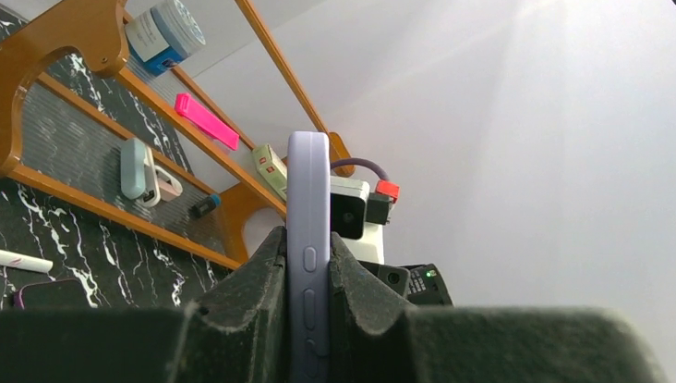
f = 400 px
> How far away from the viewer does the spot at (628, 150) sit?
Around 744 mm.
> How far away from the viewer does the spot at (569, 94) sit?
Around 769 mm.
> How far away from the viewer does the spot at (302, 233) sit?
Around 110 mm.
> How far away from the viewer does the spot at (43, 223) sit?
Around 396 mm.
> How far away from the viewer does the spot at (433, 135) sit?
Around 804 mm.
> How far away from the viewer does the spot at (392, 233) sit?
Around 799 mm.
